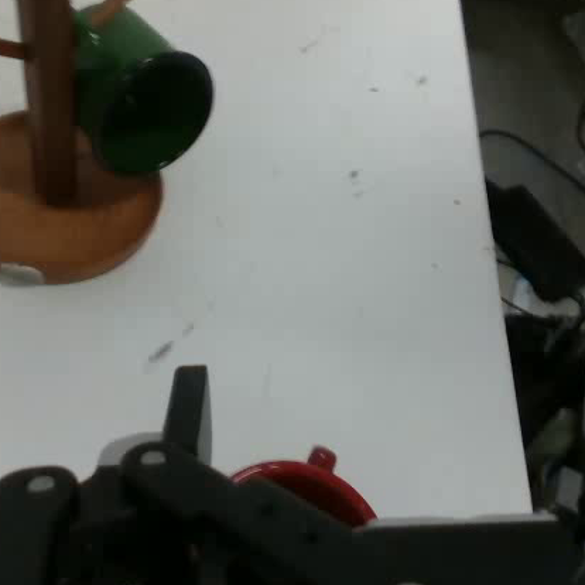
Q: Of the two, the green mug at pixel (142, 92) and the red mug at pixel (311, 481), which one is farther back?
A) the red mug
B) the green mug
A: B) the green mug
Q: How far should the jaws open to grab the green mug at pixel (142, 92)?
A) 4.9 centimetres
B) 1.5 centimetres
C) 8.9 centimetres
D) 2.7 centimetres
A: C) 8.9 centimetres
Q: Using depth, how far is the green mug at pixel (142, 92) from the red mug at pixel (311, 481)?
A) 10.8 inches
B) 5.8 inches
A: A) 10.8 inches
